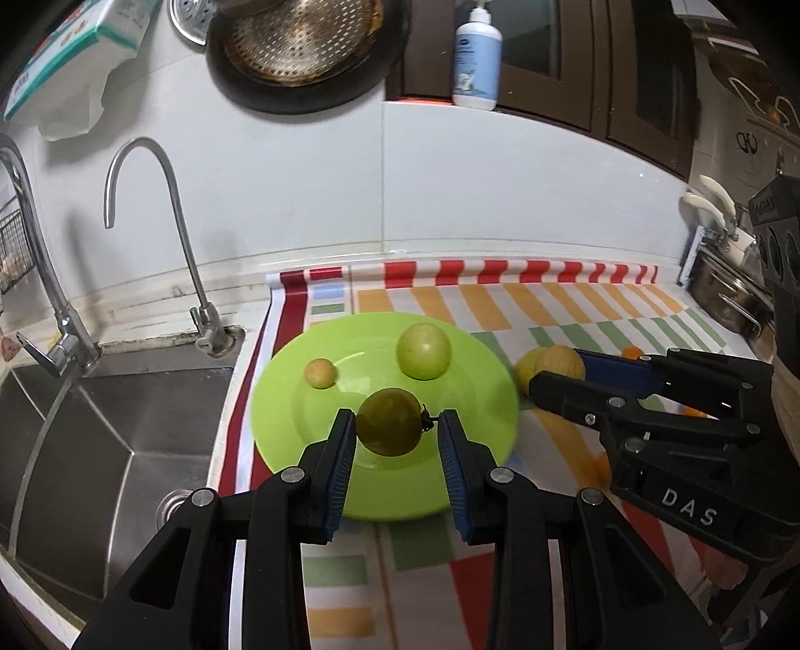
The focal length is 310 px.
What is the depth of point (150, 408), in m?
0.263
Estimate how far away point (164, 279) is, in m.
0.352
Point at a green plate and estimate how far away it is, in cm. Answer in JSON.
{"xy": [290, 414], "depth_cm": 23.3}
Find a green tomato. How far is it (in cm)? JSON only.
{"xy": [423, 346], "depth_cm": 25.8}
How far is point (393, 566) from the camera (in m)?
0.153
